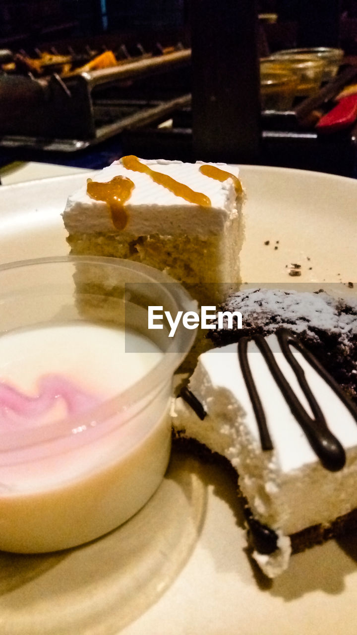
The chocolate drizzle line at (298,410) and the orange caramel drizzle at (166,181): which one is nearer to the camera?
the chocolate drizzle line
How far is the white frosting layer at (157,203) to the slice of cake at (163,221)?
0.6 cm
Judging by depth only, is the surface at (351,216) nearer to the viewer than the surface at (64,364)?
no
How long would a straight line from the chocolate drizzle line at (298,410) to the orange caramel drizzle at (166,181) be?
8.4 cm
